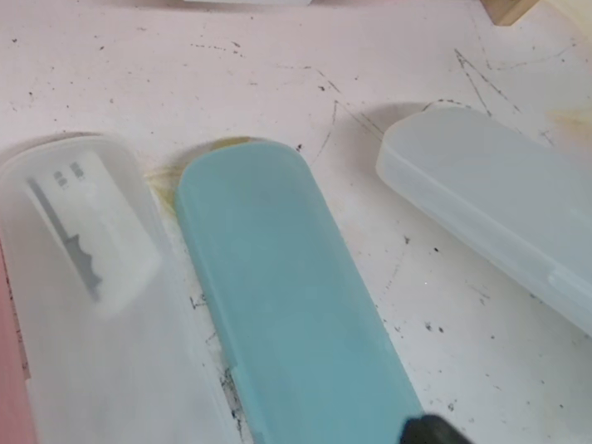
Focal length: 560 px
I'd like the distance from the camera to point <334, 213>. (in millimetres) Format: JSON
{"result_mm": 332}

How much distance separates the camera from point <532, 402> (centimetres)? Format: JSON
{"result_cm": 33.4}

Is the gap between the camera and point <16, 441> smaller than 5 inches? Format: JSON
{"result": false}

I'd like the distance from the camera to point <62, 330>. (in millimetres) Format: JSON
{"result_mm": 231}

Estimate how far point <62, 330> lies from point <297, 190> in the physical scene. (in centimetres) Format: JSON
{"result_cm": 13.9}

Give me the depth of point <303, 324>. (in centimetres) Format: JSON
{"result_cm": 28.4}

